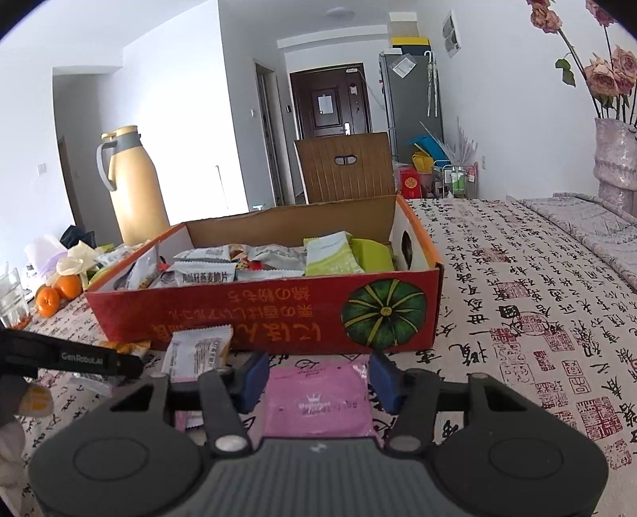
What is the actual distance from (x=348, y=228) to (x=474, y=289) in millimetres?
191

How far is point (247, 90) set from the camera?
8.648 ft

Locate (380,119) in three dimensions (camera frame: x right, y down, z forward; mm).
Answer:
(947, -2619, 4032)

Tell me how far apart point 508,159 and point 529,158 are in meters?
0.259

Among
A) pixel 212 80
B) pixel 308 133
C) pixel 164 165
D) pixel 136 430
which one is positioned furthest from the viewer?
pixel 308 133

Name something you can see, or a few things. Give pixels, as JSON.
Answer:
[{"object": "pink pack", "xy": [319, 398]}]

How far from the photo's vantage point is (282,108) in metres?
3.639

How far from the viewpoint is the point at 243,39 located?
2.372 meters

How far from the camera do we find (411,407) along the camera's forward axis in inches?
2.77

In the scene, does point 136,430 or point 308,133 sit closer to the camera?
point 136,430

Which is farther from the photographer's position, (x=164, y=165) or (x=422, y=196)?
(x=164, y=165)

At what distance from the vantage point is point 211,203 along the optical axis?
2818mm

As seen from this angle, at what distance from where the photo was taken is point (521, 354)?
186 millimetres

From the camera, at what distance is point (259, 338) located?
0.731 ft

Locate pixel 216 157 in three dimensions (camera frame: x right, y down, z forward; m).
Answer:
(-1.012, -1.275, 2.580)

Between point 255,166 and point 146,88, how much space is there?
64.32 inches

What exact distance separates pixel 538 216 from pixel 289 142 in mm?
4126

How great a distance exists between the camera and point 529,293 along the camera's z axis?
0.251 meters
